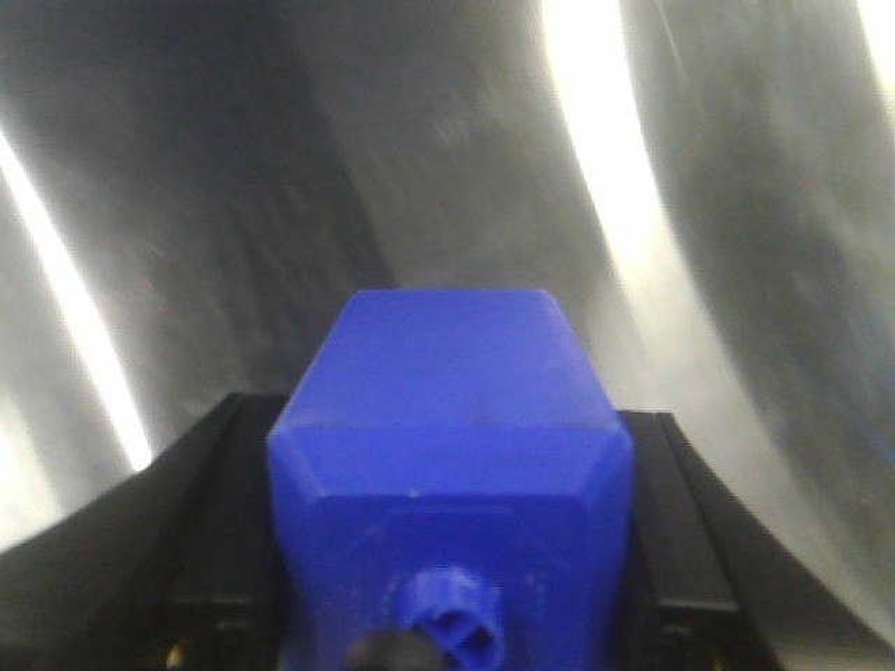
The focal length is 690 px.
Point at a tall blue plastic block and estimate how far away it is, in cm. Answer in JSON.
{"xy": [452, 443], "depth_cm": 7.8}
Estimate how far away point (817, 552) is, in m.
0.246
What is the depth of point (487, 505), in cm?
7.2
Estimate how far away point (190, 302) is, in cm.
23.7
